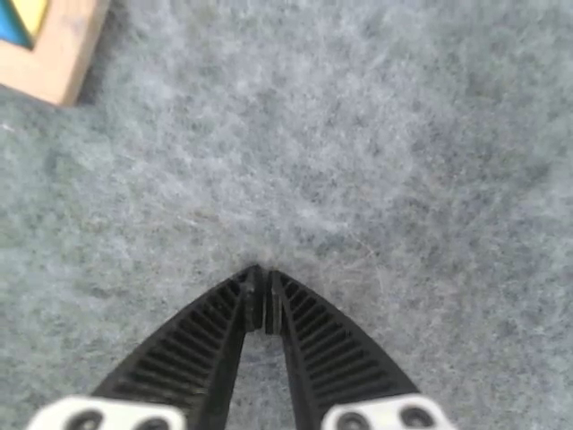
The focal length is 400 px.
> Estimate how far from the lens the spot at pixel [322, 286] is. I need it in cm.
approximately 12.4 centimetres
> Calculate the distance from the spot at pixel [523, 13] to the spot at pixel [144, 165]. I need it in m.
approximately 0.118 metres
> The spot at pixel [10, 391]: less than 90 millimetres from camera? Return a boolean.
false
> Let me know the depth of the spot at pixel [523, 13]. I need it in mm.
approximately 118 millimetres
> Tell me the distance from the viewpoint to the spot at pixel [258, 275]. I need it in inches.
approximately 4.5 inches
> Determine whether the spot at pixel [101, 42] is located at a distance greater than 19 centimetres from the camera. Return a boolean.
false
